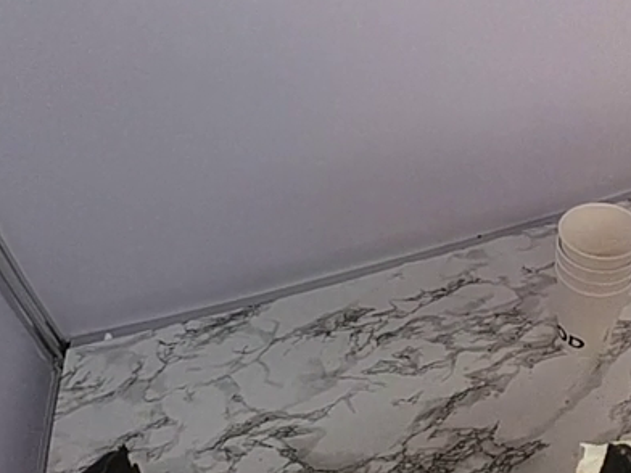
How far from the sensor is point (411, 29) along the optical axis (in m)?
0.579

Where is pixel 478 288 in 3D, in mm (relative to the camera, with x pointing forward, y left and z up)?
(667, -206, -68)

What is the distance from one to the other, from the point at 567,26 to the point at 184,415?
0.665 m

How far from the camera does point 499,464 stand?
0.475 metres

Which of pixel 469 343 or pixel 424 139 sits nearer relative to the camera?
pixel 469 343

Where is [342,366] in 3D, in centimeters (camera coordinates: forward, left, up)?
(61.6, -2.9, -14.9)

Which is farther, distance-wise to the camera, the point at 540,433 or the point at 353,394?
the point at 353,394

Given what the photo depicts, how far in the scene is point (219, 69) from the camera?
1.880 ft

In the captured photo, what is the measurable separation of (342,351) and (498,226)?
11.97 inches

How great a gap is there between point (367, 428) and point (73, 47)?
51.3cm

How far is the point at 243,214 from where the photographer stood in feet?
2.235

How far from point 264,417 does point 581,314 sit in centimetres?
35.5

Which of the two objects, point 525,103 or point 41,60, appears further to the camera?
point 525,103

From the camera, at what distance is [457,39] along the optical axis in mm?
592

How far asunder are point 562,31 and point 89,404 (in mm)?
764

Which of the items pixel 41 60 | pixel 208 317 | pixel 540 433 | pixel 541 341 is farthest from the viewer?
pixel 208 317

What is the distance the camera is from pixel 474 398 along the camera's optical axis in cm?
54.3

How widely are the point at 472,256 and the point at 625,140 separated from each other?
30.1 centimetres

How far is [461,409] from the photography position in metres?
0.535

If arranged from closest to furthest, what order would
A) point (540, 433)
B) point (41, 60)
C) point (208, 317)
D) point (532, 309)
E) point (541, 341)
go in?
point (540, 433), point (41, 60), point (541, 341), point (532, 309), point (208, 317)

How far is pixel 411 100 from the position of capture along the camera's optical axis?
62.8cm

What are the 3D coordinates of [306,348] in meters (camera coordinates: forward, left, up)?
(0.647, 0.011, -0.135)

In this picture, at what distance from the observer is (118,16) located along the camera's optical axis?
521mm
